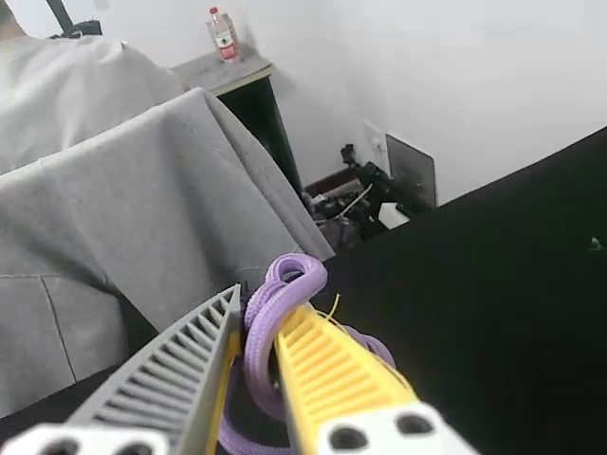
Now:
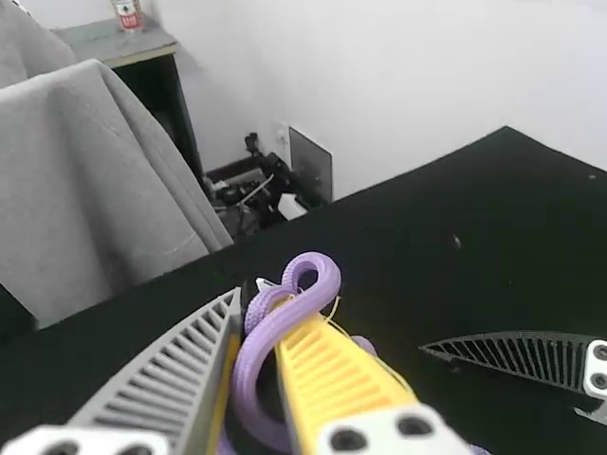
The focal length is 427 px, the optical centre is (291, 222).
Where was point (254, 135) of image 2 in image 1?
[350, 146]
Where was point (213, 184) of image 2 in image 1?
[312, 198]
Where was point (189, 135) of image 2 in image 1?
[287, 152]
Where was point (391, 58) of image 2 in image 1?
[497, 47]
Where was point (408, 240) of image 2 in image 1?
[535, 244]
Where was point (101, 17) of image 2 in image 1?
[203, 52]
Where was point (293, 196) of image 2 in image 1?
[394, 205]
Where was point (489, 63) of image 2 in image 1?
out of view
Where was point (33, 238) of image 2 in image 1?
[153, 256]
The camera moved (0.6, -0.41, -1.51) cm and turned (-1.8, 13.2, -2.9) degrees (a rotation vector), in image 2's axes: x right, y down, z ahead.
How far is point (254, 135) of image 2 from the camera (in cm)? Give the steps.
Same point in image 1: (350, 146)
Lens distortion: small
Corrected for the turn = (350, 146) rotated by (1.8, -13.2, 2.9) degrees = (255, 133)
Parallax in y = 133 − 135 = -2 px, too small to triangulate
Depth by eye ≈ 211.5 cm
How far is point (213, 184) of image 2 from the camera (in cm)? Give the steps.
Same point in image 1: (312, 198)
Lens distortion: small
Corrected for the turn = (312, 198) rotated by (1.8, -13.2, 2.9) degrees = (214, 183)
Parallax in x = 214 − 213 = 1 px, too small to triangulate
Depth by eye ≈ 212.4 cm
